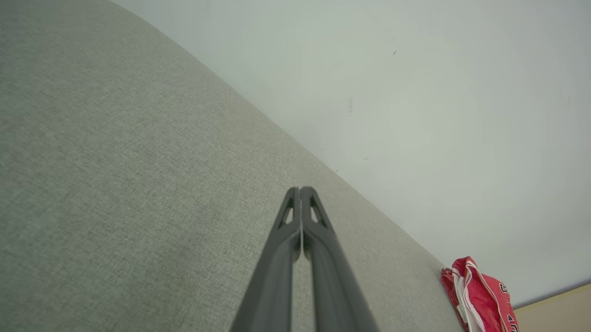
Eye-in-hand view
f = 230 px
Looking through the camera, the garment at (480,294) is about 41.3 centimeters away.
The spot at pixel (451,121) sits 63.0 centimeters from the camera.
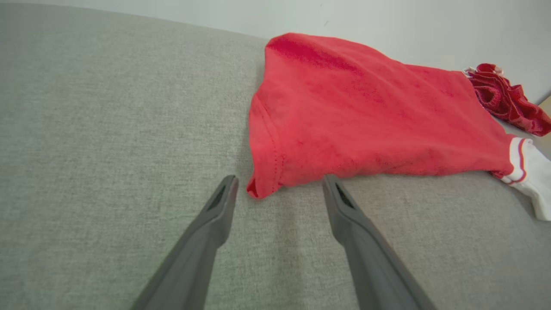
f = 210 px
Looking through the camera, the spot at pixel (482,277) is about 14.1 centimeters away.
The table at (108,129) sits 13.3 centimeters from the camera.
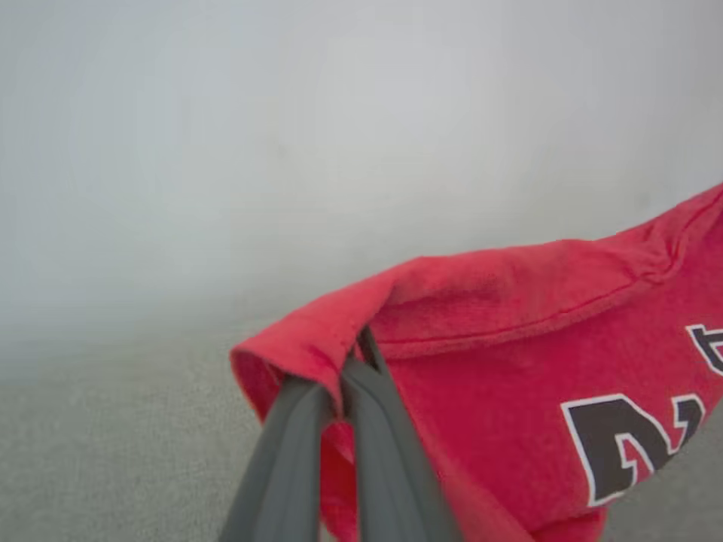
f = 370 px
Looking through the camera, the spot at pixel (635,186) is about 76.8 centimeters away.
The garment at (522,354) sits 18.3 centimeters from the camera.
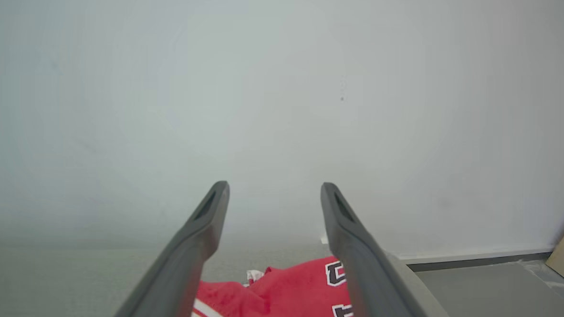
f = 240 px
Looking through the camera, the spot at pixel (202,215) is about 8.6 centimeters away.
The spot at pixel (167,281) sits 6.1 centimeters from the camera.
